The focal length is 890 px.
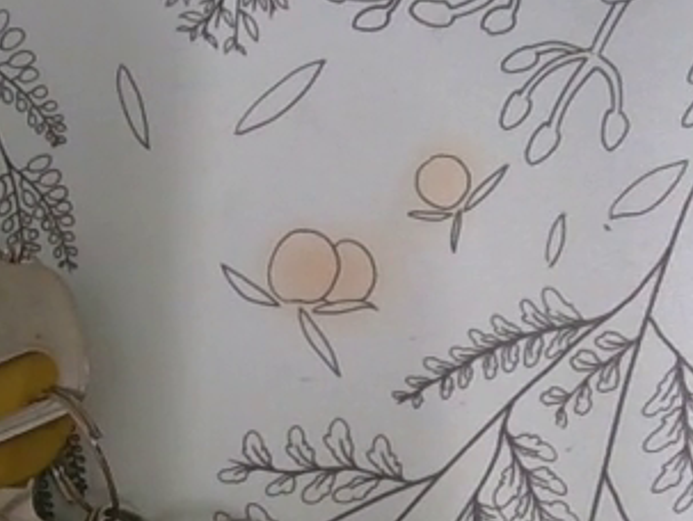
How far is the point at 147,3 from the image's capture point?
0.381 feet

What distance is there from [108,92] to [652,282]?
0.073 meters

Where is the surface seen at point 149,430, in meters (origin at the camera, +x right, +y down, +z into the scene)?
(-0.025, 0.021, 0.109)

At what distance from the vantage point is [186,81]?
11.5 cm

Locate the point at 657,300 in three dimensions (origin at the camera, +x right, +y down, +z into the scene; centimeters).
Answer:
(3.9, 0.5, 11.3)

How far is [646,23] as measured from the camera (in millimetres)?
117

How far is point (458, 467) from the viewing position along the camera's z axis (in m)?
0.110

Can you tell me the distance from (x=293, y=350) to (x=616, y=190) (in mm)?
45

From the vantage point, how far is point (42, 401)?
10.2cm

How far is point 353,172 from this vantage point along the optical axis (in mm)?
114

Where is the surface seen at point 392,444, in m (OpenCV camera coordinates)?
(0.006, 0.023, 0.110)

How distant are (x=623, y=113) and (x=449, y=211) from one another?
2.5 cm

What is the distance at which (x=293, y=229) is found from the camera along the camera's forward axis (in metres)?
0.113

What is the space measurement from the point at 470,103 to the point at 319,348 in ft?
0.119

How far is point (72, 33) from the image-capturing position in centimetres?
11.5

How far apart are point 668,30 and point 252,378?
0.224ft

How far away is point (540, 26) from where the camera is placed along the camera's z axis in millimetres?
117
